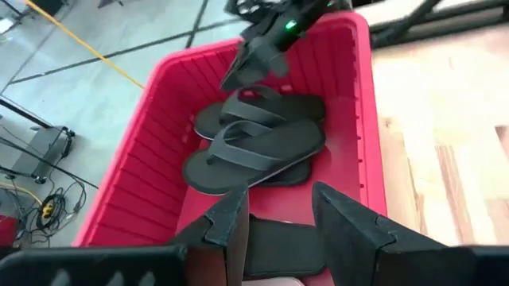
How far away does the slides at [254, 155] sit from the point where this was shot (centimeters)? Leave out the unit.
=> 46.7
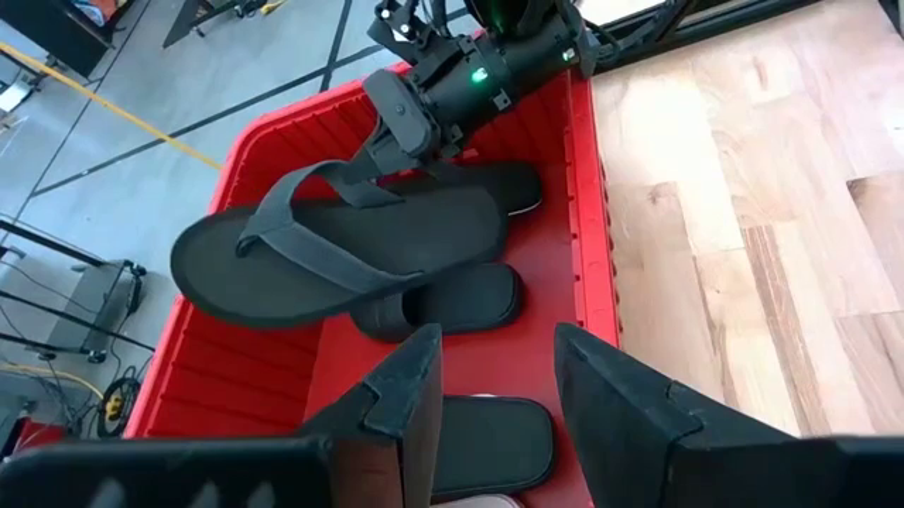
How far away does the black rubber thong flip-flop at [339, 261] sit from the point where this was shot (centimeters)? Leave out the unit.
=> 36.6
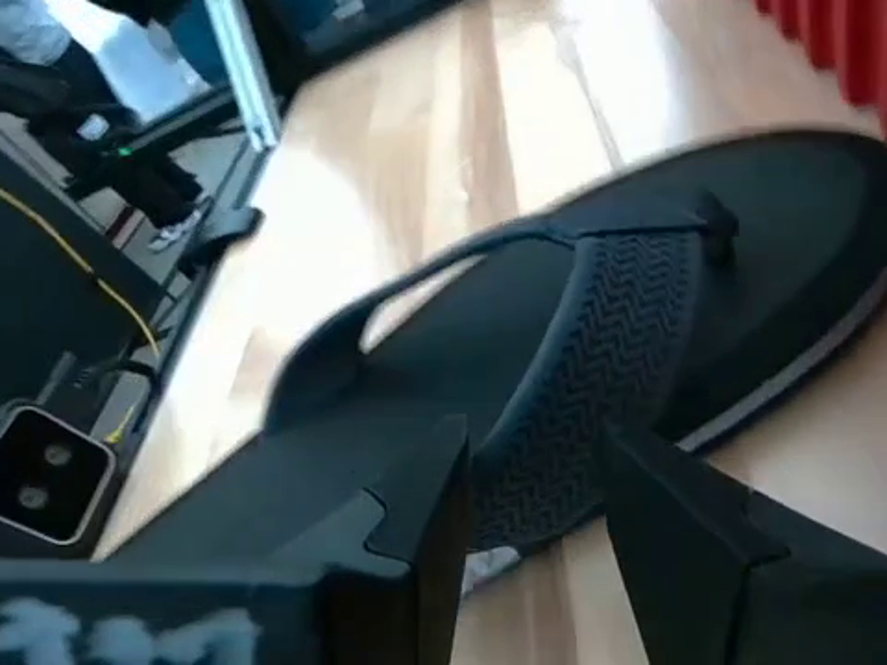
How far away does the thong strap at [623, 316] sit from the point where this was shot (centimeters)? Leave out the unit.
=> 12.4
